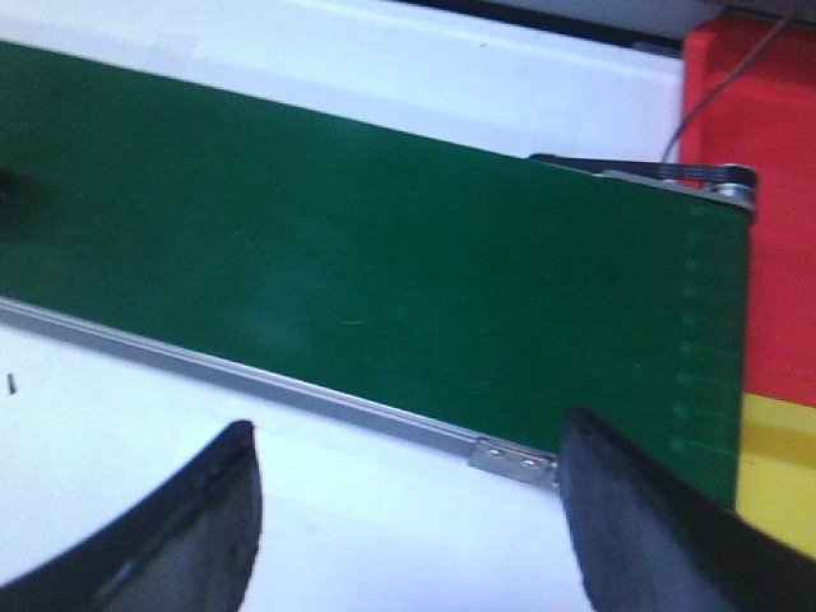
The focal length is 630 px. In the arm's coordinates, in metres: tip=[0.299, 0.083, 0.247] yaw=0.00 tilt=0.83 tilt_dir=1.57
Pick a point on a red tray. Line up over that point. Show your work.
Red tray: pixel (797, 242)
Going straight down, the gripper lands at: (420, 559)
Gap right in the image ≈ 0.239 m
Gap up in the image ≈ 0.177 m
Image right, in the arm's axes = (cos(yaw), sin(yaw)) = (cos(0.00), sin(0.00)) = (1.000, 0.000)
Image up, in the arm's axes = (-sin(yaw), cos(yaw)) = (0.000, 1.000)
Move = gap right * image right + gap up * image up = 0.239 * (1.000, 0.000) + 0.177 * (0.000, 1.000) = (0.239, 0.177) m
Target = tip + move = (0.299, 0.083) + (0.239, 0.177) = (0.538, 0.260) m
Distance to move = sqrt(0.239^2 + 0.177^2) = 0.297 m
Lined up before the move (within 0.02 m)? 0.297 >= 0.02, so no
